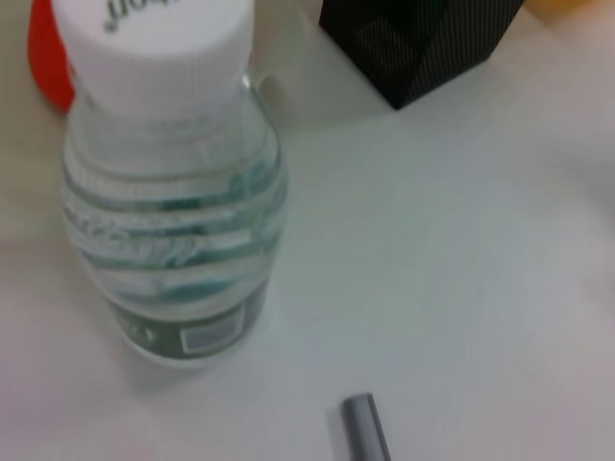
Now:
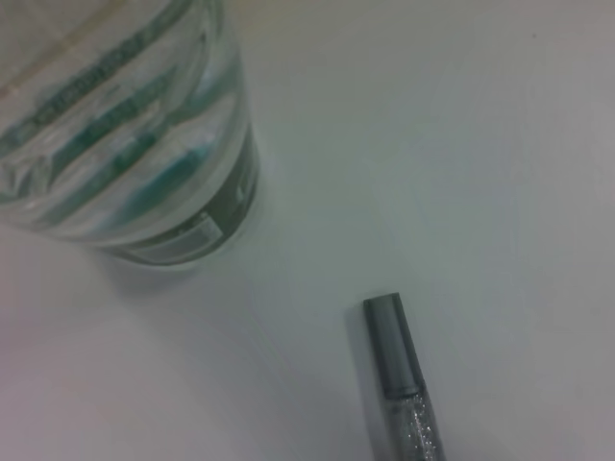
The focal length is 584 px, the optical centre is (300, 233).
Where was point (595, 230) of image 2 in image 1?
[523, 347]
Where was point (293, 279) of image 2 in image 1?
[285, 380]
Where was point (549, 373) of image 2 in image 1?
out of view
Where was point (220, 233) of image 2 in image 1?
[240, 330]
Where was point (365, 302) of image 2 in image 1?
[345, 400]
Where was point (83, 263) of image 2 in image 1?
[105, 363]
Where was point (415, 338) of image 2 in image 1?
[386, 433]
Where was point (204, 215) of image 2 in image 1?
[242, 306]
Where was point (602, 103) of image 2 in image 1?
[519, 250]
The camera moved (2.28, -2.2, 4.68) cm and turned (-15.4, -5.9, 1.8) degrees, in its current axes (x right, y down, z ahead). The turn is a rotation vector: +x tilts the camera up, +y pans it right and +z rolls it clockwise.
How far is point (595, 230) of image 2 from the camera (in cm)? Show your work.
In image 1: (523, 347)
Lens distortion: small
With the camera's turn undone = (523, 347) rotated by (15.4, 5.9, -1.8) degrees = (592, 182)
Parallax in y = 182 − 230 = -48 px
Pixels from centre = 182 − 233 = -51 px
Depth = (focal length × move down − pixels from centre × move ahead) / parallax = (584 × (-2.2) − (-51) × 4.68) / (-48) = (-1284.8 − (-238.68)) / (-48) = -1046.12 / (-48) = 21.8 cm
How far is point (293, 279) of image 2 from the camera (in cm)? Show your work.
In image 1: (285, 380)
Lens distortion: small
With the camera's turn undone = (285, 380) rotated by (15.4, 5.9, -1.8) degrees = (347, 220)
Parallax in y = 220 − 279 = -59 px
Pixels from centre = 220 − 233 = -13 px
Depth = (focal length × move down − pixels from centre × move ahead) / parallax = (584 × (-2.2) − (-13) × 4.68) / (-59) = (-1284.8 − (-60.84)) / (-59) = -1223.96 / (-59) = 20.7 cm
